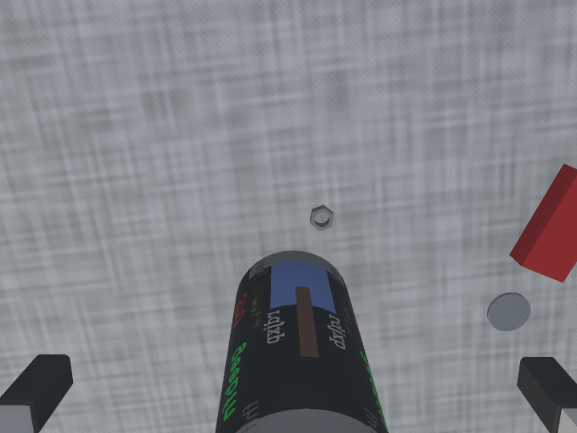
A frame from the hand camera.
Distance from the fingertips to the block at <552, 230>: 159 mm.
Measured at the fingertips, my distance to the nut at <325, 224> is 119 mm.
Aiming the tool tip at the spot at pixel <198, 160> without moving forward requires 42 mm to the left and 27 mm up.
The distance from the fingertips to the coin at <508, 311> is 169 mm.
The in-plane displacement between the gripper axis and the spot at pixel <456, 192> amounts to 73 mm to the right and 12 mm up.
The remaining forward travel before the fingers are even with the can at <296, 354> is 36 mm.
